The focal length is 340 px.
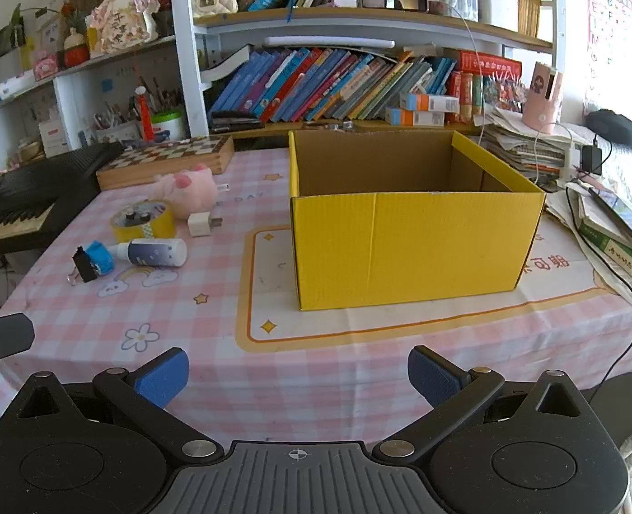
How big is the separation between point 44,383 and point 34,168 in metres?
0.976

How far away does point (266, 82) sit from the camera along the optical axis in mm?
741

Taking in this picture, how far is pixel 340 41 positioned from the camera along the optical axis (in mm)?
675

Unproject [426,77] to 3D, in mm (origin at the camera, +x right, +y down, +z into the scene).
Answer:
(288, -462, 752)

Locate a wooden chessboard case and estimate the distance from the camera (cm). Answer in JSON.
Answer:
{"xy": [167, 160], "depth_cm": 60.2}

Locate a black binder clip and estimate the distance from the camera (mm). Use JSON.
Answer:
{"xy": [84, 266], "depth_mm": 351}

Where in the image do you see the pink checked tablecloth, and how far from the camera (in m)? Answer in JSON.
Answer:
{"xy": [190, 318], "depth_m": 0.312}

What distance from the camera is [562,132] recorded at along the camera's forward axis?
591 millimetres

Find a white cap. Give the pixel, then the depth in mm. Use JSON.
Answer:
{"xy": [122, 252], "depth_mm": 376}

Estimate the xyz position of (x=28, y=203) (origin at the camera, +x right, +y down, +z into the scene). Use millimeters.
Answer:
(-673, -135, 572)

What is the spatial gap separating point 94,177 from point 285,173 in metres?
0.424

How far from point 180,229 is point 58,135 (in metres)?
0.711

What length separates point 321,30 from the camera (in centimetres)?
74.2

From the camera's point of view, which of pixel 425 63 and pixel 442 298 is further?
pixel 425 63

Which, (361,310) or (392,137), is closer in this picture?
(361,310)

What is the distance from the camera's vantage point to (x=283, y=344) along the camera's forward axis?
0.286 metres

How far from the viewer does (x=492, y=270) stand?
30.9 centimetres

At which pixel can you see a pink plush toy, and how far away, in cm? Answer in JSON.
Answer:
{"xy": [188, 189], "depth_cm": 43.1}

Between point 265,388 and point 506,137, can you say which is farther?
point 506,137

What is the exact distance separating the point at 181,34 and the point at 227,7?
0.115 m

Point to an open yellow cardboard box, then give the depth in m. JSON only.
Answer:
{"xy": [411, 246], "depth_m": 0.282}

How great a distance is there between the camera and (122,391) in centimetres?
7.1

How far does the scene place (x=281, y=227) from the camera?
448 mm
